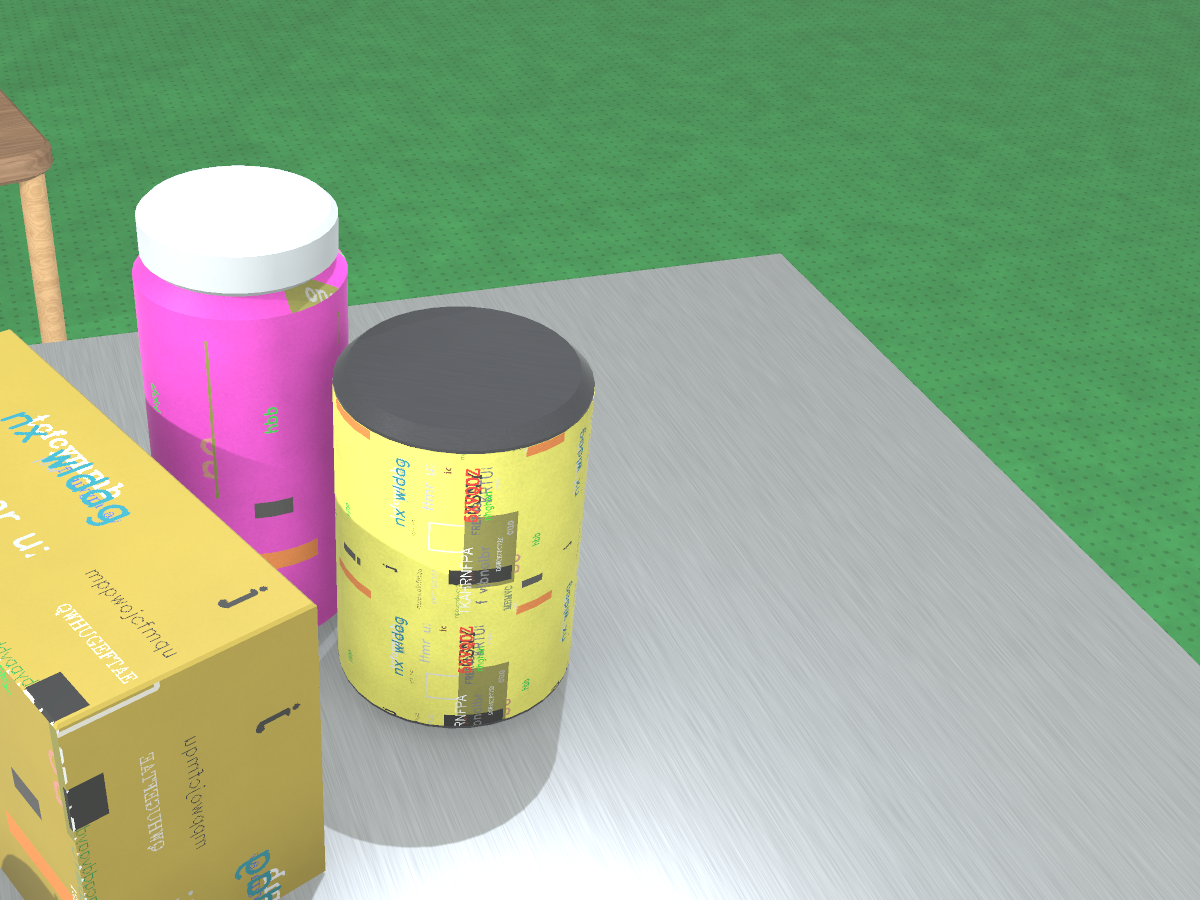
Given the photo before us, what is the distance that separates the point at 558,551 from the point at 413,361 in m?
0.07

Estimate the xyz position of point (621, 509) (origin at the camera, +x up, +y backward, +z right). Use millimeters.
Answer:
(-22, -565, 8)

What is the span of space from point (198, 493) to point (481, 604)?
0.300 feet

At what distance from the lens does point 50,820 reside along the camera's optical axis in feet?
1.16

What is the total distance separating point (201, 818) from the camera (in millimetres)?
371

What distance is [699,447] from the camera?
1.977 ft

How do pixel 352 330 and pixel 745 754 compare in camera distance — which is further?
pixel 352 330

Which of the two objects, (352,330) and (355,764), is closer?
(355,764)

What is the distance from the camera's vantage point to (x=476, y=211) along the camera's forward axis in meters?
2.64

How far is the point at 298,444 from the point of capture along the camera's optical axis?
446 millimetres

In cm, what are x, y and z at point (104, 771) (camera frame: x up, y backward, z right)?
(-7.2, -34.0, -11.0)

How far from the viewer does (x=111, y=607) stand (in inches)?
14.02

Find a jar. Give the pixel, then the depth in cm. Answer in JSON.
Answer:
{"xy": [247, 356], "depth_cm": 42.2}

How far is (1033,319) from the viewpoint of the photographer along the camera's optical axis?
2485 mm

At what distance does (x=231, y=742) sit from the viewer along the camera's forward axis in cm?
36.5

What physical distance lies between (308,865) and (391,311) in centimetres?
31.2

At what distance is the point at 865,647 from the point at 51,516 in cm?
26.6
